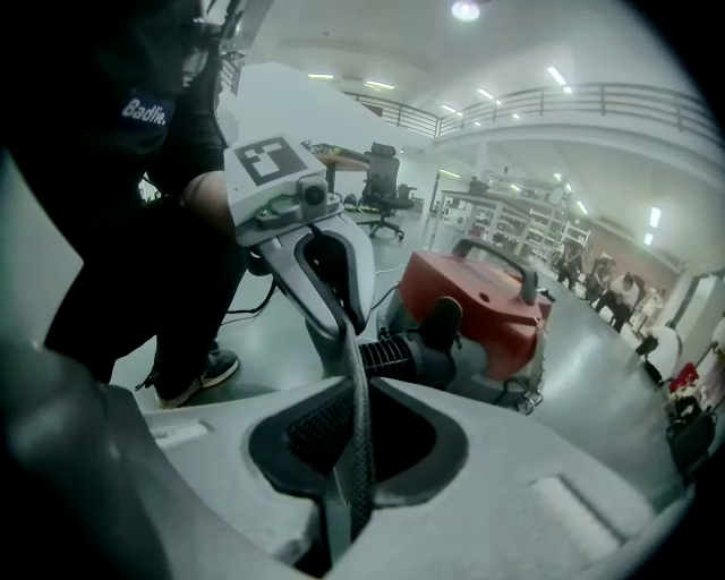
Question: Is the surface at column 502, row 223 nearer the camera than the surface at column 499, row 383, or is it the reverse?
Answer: The surface at column 499, row 383.

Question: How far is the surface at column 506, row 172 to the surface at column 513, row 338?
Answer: Around 4771 millimetres.

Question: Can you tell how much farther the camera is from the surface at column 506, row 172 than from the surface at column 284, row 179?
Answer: Around 2553 millimetres.

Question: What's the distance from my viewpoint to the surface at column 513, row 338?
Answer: Around 137 millimetres.

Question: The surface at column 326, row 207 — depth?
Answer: Around 153 millimetres.

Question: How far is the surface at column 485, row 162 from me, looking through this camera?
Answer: Around 3001 millimetres.

